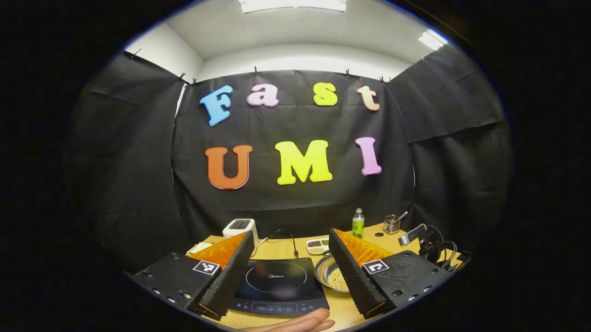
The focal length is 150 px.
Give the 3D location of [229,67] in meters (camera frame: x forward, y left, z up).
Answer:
(0.944, 0.590, 1.055)

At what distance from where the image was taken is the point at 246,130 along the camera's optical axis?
0.841m

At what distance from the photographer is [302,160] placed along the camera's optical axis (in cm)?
84.8

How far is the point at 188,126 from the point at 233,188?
0.600m

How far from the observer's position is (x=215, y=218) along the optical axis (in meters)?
0.789

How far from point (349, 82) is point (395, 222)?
1109 mm

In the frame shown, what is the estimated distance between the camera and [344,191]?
2.789ft

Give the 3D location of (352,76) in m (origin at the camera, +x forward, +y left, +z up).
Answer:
(0.892, -0.462, 0.835)

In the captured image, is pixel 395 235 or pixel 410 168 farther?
pixel 410 168

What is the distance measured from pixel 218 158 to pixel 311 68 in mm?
1079

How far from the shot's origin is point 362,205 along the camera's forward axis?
33.00 inches

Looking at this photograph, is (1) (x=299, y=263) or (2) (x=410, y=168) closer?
(1) (x=299, y=263)

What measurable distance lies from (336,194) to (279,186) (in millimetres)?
343

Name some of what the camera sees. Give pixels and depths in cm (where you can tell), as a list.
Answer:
- round stainless-steel pot [330,276]: 31.2 cm
- green-labelled clear bottle [357,223]
- light wooden table [286,249]: 57.0 cm
- small wire basket [391,224]
- white toaster [240,227]
- flat black glass induction cooktop [277,286]

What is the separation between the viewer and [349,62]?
958 millimetres

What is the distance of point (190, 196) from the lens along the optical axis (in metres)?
0.776

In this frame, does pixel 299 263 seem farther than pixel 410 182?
No

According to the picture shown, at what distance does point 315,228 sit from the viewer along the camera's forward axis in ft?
2.753
